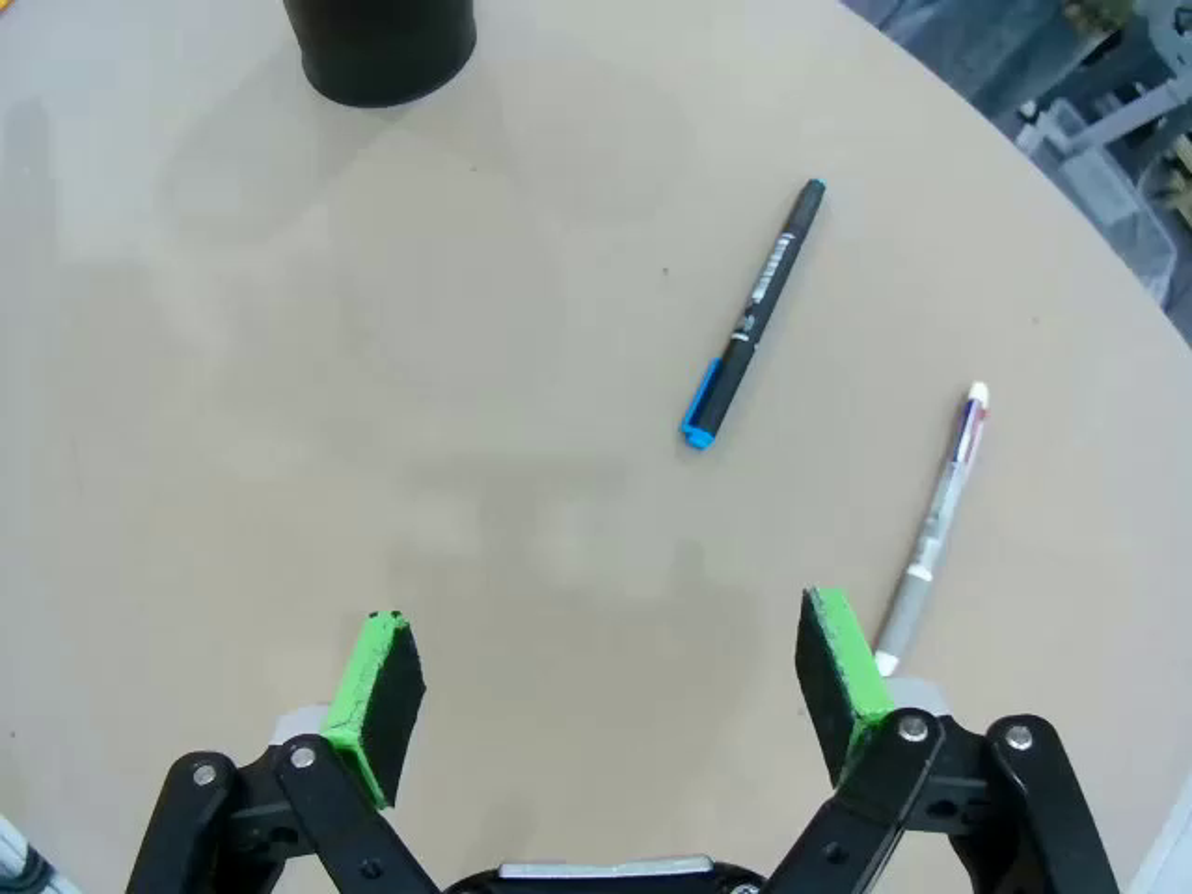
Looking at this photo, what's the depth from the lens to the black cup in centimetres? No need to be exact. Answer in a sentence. The distance from the camera to the black cup is 22 centimeters.
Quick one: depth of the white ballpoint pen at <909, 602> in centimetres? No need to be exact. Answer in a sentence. From where the picture was taken, the white ballpoint pen at <909, 602> is about 26 centimeters away.
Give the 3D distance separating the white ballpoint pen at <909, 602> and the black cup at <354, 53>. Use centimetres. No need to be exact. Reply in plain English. Straight-line distance, the white ballpoint pen at <909, 602> to the black cup at <354, 53>: 32 centimeters.
